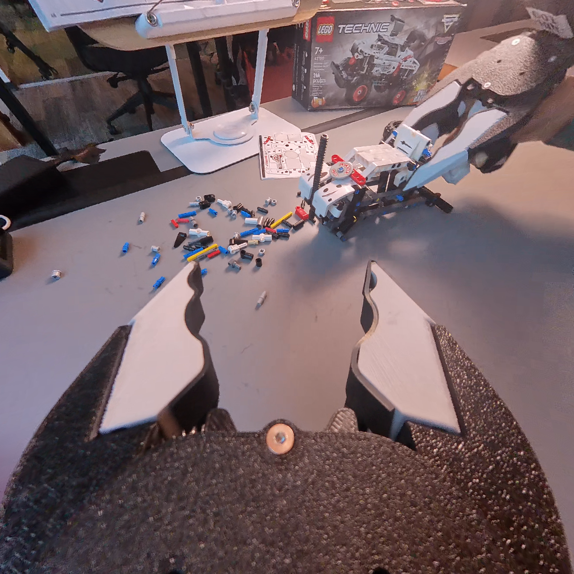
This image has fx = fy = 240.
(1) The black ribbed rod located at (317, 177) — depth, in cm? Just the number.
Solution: 24.2
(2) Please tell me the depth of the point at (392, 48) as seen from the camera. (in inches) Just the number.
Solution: 17.3
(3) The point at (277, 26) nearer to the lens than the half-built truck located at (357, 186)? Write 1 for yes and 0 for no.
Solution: 0
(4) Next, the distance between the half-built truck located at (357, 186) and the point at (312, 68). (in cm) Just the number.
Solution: 37.4
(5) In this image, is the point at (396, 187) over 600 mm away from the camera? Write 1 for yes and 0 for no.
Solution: 0
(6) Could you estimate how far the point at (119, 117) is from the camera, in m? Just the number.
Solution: 2.023
